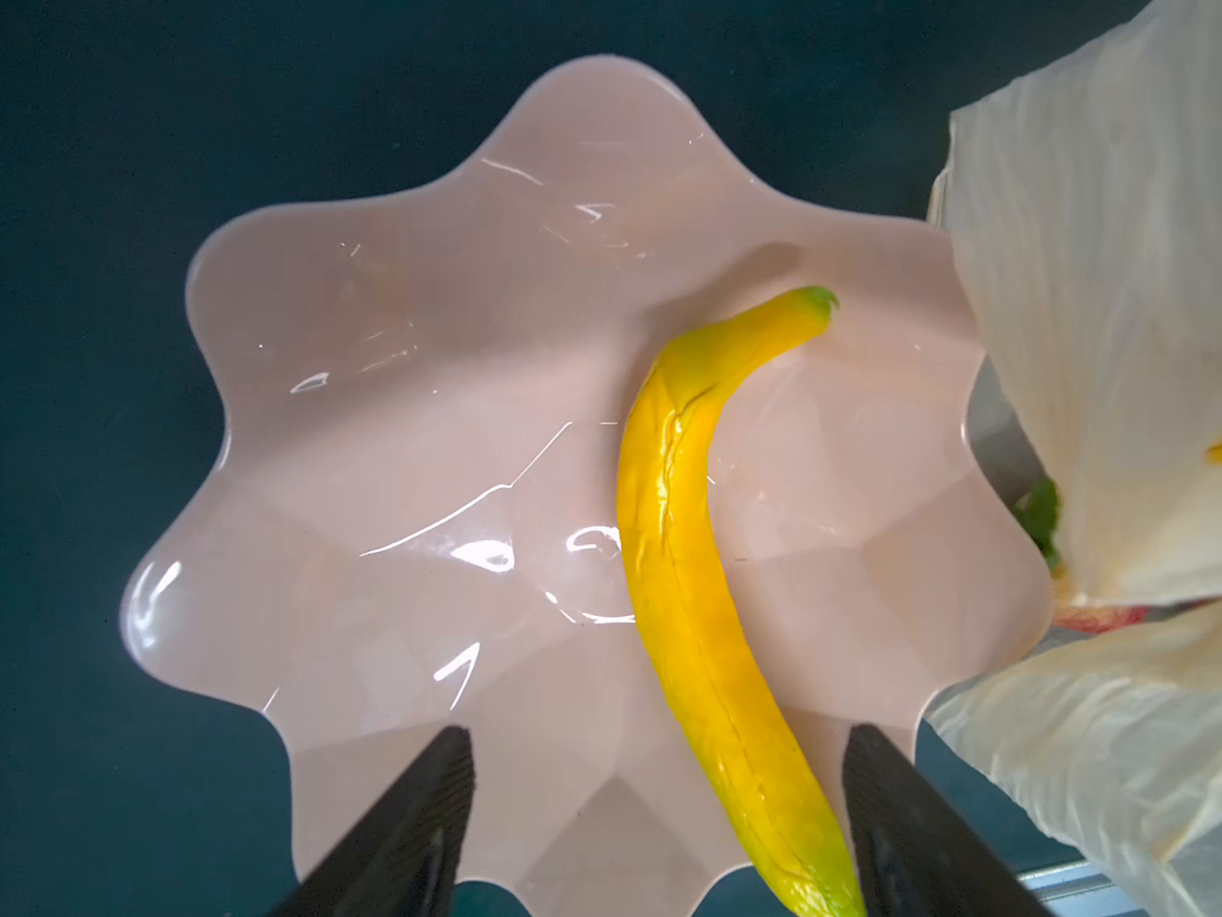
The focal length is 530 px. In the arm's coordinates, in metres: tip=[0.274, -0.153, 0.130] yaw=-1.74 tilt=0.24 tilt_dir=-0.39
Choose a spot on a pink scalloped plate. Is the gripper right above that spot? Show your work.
Pink scalloped plate: pixel (397, 461)
Spot straight below the gripper: (639, 566)
Error right in the image ~ -0.080 m
Error up in the image ~ 0.032 m
Image right, in the arm's axes = (cos(yaw), sin(yaw)) = (cos(-1.74), sin(-1.74)) = (-0.168, -0.986)
Image up, in the arm's axes = (-sin(yaw), cos(yaw)) = (0.986, -0.168)
Move = error right * image right + error up * image up = -0.080 * (-0.168, -0.986) + 0.032 * (0.986, -0.168) = (0.045, 0.074) m
Target = tip + move = (0.274, -0.153) + (0.045, 0.074) = (0.319, -0.079) m
Length of the move = sqrt(0.045**2 + 0.074**2) = 0.087 m
Lined up (within 0.02 m)? 0.087 >= 0.02, so no
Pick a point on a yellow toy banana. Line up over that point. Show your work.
Yellow toy banana: pixel (695, 594)
Spot straight below the gripper: (639, 566)
Error right in the image ~ 0.019 m
Error up in the image ~ -0.012 m
Image right, in the arm's axes = (cos(yaw), sin(yaw)) = (cos(-1.74), sin(-1.74)) = (-0.168, -0.986)
Image up, in the arm's axes = (-sin(yaw), cos(yaw)) = (0.986, -0.168)
Move = error right * image right + error up * image up = 0.019 * (-0.168, -0.986) + (-0.012) * (0.986, -0.168) = (-0.015, -0.017) m
Target = tip + move = (0.274, -0.153) + (-0.015, -0.017) = (0.259, -0.170) m
Length of the move = sqrt((-0.015)**2 + (-0.017)**2) = 0.023 m
Lined up to begin with (within 0.02 m)? 0.023 >= 0.02, so no
